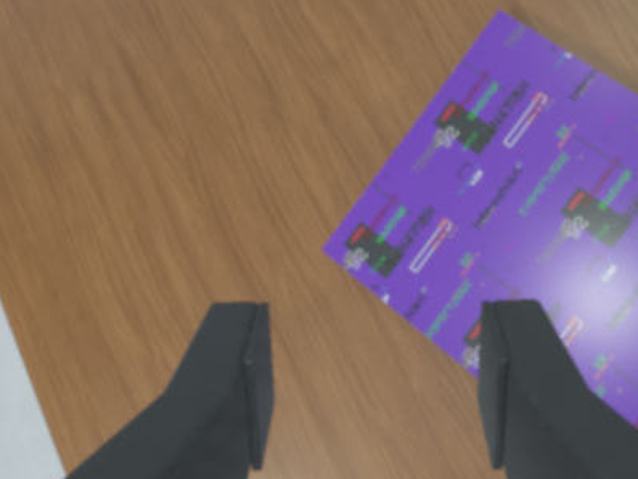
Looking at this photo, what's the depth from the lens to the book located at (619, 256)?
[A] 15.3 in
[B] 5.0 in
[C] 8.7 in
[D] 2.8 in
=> A
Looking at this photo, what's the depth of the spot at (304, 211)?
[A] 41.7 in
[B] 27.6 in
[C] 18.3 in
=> C
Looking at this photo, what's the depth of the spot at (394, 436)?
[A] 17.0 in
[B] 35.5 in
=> A
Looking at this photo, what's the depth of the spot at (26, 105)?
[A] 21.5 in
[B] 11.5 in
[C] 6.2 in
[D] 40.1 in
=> A
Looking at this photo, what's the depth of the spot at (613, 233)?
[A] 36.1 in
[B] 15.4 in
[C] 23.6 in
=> B
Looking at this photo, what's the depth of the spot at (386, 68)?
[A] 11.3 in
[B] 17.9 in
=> B
